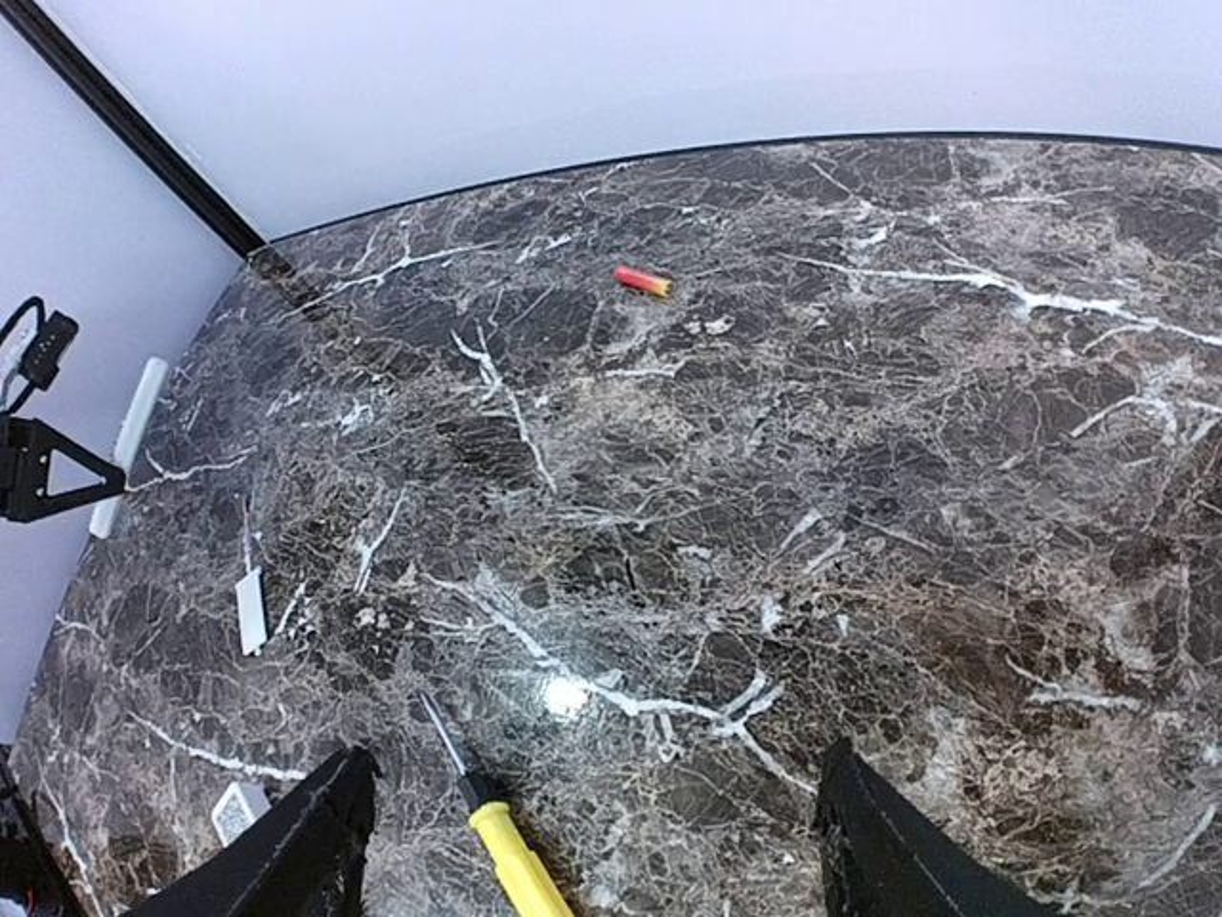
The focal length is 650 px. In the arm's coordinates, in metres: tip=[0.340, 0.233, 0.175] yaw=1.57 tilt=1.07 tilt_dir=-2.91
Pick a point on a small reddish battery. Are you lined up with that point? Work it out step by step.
Small reddish battery: at (634, 277)
Where the gripper would land, going straight down: (766, 812)
Offset right in the image ≈ -0.038 m
Offset up in the image ≈ 0.295 m
Image right, in the arm's axes = (cos(yaw), sin(yaw)) = (cos(1.57), sin(1.57)) = (0.001, 1.000)
Image up, in the arm's axes = (-sin(yaw), cos(yaw)) = (-1.000, 0.001)
Move = offset right × image right + offset up × image up = -0.038 × (0.001, 1.000) + 0.295 × (-1.000, 0.001) = (-0.295, -0.038) m
New position = tip + move = (0.340, 0.233) + (-0.295, -0.038) = (0.045, 0.195) m
Distance to move = √((-0.295)² + (-0.038)²) = 0.297 m
Lined up (within 0.02 m)? 0.297 ≥ 0.02, so no
